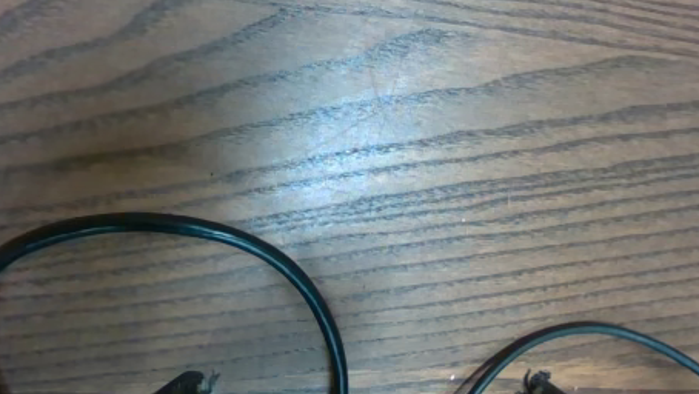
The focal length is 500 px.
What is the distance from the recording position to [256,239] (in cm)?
16.2

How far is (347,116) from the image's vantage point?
0.165 meters

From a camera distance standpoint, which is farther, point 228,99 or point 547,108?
point 547,108

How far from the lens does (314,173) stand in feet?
0.539

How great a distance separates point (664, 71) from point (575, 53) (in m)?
0.041

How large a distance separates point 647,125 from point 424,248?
102 mm

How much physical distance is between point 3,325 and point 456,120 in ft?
0.507

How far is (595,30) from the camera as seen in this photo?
0.599 ft

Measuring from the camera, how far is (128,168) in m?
0.153

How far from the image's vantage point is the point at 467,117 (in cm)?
17.4

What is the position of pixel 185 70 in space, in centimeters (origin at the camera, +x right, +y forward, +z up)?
(-4.9, 15.5, 3.8)

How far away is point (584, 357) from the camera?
19.1 cm

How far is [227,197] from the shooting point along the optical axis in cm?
15.9

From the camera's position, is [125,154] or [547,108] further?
[547,108]

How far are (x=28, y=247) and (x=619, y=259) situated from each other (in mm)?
204

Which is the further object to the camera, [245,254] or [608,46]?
[608,46]

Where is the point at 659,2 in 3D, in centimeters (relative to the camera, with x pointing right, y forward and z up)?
(11.8, 18.8, 7.4)

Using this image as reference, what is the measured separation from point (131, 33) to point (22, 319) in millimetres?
90

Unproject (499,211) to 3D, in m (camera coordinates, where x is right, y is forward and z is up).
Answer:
(0.054, 0.179, -0.005)

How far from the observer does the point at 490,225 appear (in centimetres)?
17.8

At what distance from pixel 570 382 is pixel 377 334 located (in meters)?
0.084
